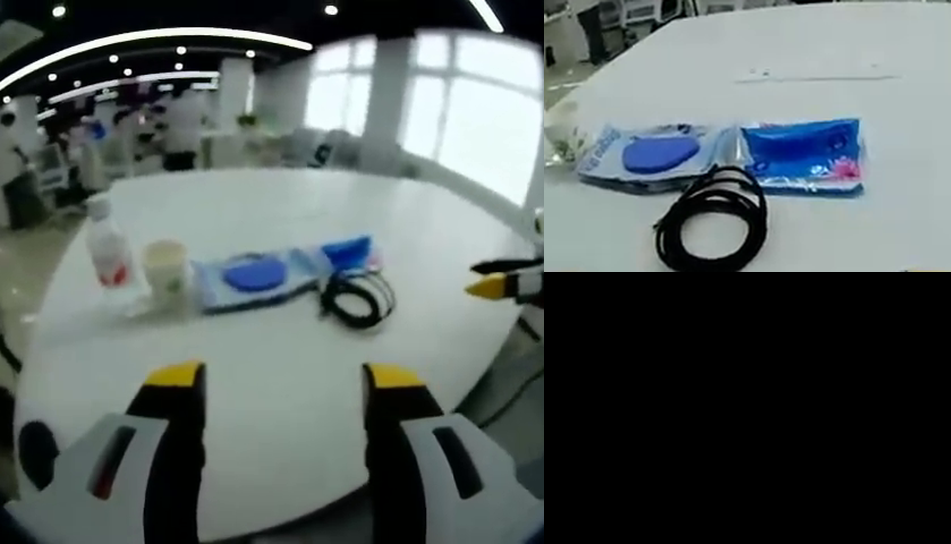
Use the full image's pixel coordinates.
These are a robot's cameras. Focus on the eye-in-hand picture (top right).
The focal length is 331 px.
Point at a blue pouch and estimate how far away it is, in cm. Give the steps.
Position in the image: (803, 155)
Edge pixels: (747, 156), (862, 156)
Size in the image = 862 - 747 = 115 px
Actual size ≈ 12.7 cm
Depth = focal length × actual size / size in the image = 331 × 12.7 / 115 = 36.6 cm
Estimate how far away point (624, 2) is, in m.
2.98
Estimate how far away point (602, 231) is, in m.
0.33
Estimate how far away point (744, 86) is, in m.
0.57
